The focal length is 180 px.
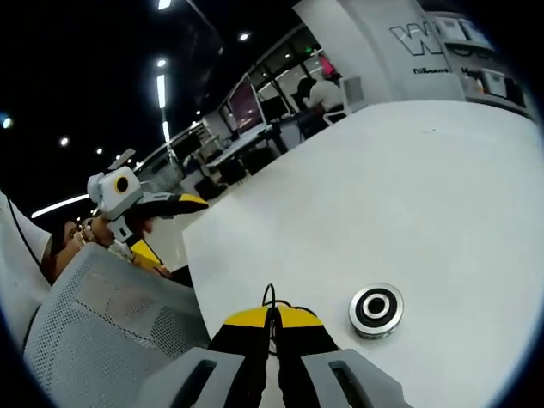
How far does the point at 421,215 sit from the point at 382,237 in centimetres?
5.8

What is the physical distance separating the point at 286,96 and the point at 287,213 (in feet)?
13.54

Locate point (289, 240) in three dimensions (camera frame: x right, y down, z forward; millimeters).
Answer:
(23, 49, 238)

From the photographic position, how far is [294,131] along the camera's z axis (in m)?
1.98

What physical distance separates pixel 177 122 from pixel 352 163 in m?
5.16

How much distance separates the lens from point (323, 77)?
1.87 meters

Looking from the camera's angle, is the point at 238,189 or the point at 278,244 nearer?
the point at 278,244

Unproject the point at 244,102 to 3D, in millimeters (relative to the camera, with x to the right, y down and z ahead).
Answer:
(-118, -439, 692)

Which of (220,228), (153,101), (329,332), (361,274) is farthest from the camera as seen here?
(153,101)

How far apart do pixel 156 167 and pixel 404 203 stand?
558.2 centimetres

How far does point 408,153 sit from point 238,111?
2.489 feet

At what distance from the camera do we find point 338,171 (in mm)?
340

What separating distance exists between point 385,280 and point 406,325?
4.7cm

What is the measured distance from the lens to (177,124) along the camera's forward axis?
421.3cm

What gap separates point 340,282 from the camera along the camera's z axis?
149 mm

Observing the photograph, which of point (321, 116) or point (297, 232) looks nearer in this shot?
point (297, 232)

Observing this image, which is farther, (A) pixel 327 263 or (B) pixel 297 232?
(B) pixel 297 232

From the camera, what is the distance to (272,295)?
0.17 meters

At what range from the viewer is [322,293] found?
0.15 meters

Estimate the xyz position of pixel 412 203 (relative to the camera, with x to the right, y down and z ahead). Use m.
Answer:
(0.173, -0.004, 0.176)

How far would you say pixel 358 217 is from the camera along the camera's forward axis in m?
0.21

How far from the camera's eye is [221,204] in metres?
0.52

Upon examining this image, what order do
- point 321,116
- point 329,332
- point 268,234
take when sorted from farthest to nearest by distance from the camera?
point 321,116 > point 268,234 > point 329,332
